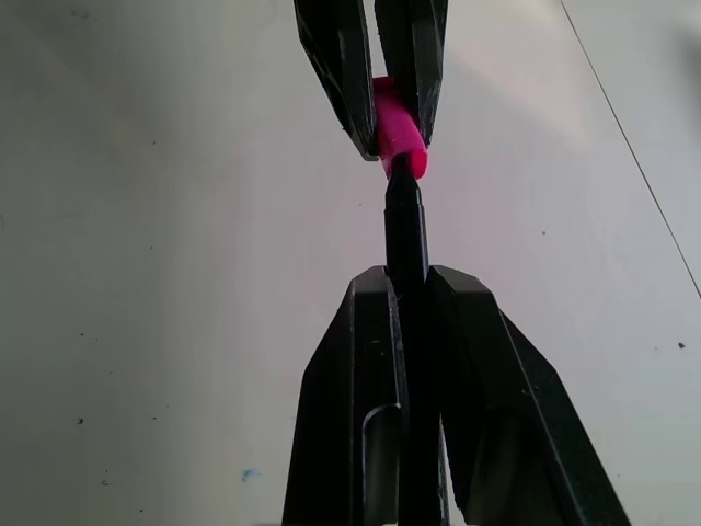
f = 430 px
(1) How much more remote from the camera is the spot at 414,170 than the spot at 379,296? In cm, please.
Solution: 2.9 cm
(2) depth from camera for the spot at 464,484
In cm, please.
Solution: 6.5 cm
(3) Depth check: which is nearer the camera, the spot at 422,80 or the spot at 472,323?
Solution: The spot at 472,323
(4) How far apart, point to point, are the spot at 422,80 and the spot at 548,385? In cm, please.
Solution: 8.0 cm
